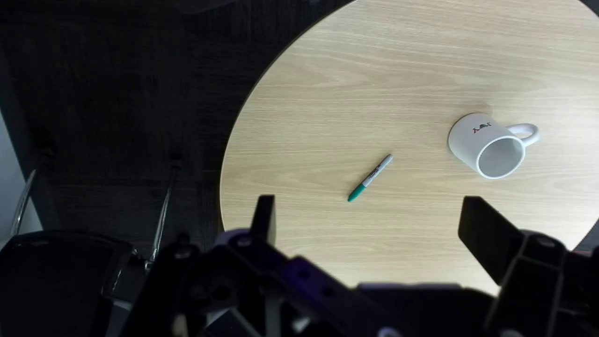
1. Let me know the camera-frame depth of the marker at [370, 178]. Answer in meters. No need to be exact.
Roughly 0.71 m.
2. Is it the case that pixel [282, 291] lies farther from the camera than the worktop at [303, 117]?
Nope.
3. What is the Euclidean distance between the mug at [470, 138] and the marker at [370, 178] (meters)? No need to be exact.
Roughly 0.20 m.
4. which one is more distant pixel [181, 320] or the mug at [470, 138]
The mug at [470, 138].
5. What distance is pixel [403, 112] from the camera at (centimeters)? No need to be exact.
Roughly 67 cm.
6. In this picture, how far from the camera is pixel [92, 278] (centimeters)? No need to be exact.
Roughly 102 cm.
